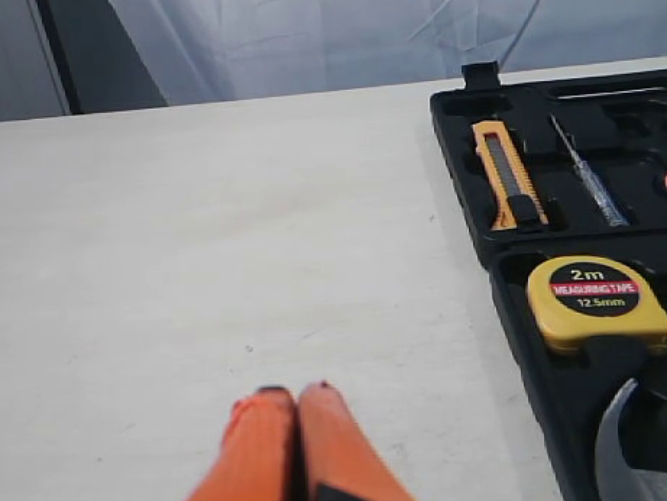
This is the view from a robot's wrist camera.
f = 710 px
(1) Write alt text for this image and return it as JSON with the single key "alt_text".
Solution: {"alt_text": "Orange gripper fingers over a pale table with an open black case of hand tools on the right"}
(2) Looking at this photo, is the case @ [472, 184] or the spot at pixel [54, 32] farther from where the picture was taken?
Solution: the spot at pixel [54, 32]
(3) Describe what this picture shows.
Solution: An open black tool case holding a yellow measuring tape, an orange utility knife and a slim screwdriver-like tool sits at the right of a pale tabletop, with orange gripper fingers at the bottom.
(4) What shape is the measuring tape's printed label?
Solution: The label is an oval.
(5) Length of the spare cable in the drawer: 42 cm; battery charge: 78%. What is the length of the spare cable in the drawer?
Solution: 42 cm
